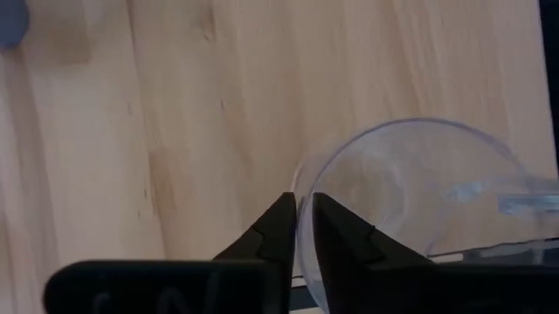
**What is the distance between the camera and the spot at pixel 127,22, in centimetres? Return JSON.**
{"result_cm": 30.7}

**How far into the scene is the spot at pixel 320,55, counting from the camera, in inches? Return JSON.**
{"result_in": 6.8}

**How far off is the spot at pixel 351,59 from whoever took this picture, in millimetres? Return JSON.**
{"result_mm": 174}

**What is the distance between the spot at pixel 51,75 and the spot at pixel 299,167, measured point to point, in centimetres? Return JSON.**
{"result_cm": 30.7}

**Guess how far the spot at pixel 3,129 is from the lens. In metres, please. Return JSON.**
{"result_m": 0.300}

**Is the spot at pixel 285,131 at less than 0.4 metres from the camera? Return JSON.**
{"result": true}

